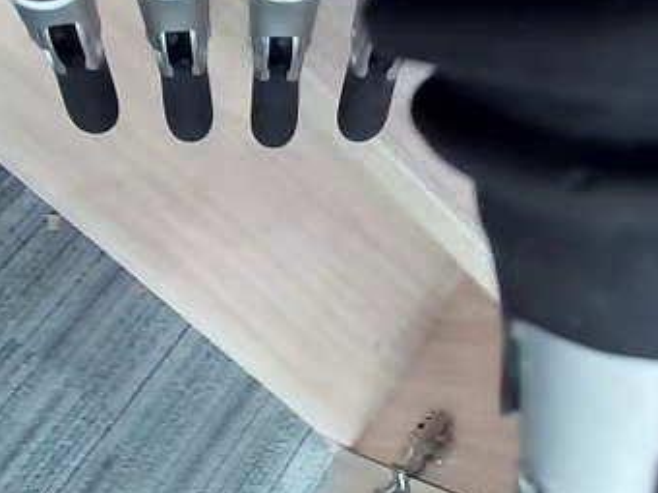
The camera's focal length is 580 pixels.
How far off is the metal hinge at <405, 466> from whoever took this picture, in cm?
Roughly 50.8cm
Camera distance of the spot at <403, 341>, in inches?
Roughly 24.6in
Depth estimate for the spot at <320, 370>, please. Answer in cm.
Roughly 58.8cm
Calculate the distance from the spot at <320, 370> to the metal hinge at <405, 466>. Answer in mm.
Roughly 124mm
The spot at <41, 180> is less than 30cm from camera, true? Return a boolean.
False
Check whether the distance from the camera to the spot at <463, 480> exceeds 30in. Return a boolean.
False
